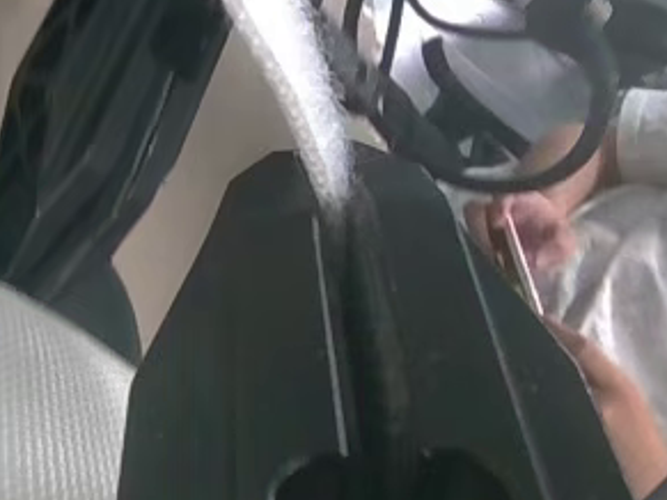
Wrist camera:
[request] Looking from the camera, how much further away is point <200, 69> than point <356, 287>, in centimetres? Digits only.
[reply] 10.1
[request] What's the extra depth of point <539, 294> beyond point <168, 8>, in centimetres? Digits only.
[reply] 74.1
[request] Do you think point <46, 92> or point <182, 400> is closer to the camera?
[reply] point <182, 400>
[request] Estimate depth: point <620, 400>. Give it in centimetres. Digits only.
[reply] 66.2
[request] Calculate the distance from point <168, 8> to point <182, 400>. Give it in centimetres. Digits only.
[reply] 11.5
[request] What's the distance between point <46, 92> and point <200, 69>, in centimetres? Digits only.
[reply] 3.1
